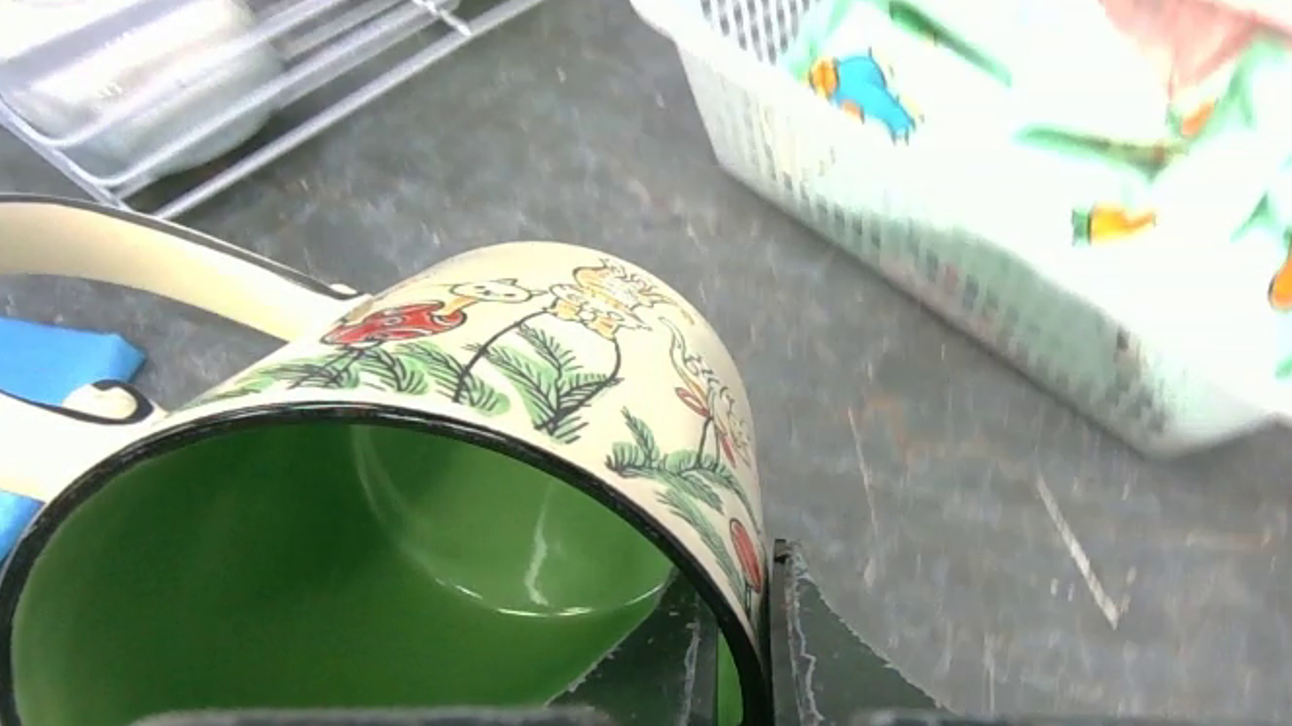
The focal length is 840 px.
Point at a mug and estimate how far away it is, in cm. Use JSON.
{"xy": [394, 530], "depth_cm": 17.2}
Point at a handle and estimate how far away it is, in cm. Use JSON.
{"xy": [14, 442], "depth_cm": 11.7}
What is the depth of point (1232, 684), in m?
0.331
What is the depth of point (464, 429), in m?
0.096
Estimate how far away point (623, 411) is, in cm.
11.8
